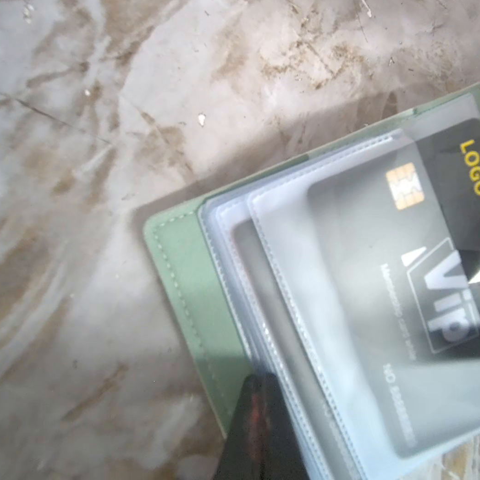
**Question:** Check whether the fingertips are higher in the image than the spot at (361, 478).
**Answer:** yes

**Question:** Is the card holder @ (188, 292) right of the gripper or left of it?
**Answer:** left

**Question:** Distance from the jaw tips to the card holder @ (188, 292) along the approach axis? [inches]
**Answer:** 0.5

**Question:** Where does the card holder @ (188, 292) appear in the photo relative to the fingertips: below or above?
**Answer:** above

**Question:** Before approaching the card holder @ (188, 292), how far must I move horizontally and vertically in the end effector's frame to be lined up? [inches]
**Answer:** left: 0.8 and up: 1.1

